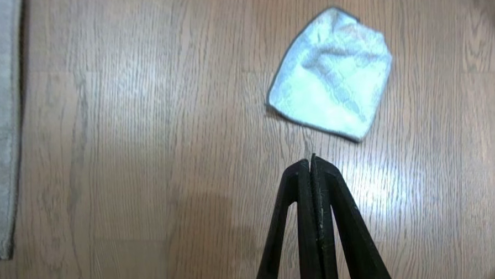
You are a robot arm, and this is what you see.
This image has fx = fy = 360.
[request] How wide is the cloth, so I know how far to open the claw?
[reply] roughly 6.9 inches
